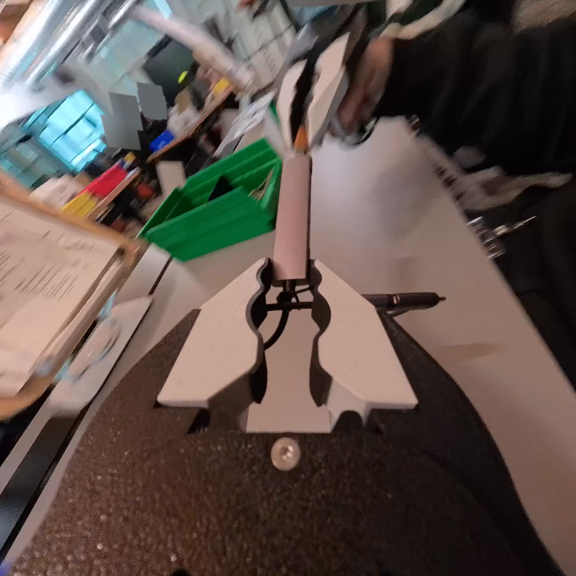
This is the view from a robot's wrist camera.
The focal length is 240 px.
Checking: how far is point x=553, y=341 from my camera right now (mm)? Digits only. 209
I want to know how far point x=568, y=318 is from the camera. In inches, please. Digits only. 8.1
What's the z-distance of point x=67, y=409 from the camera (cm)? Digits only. 42.2
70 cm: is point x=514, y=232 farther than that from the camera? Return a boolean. false
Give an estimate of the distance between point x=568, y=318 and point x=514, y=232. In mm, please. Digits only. 129
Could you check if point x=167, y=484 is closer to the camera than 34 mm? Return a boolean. false
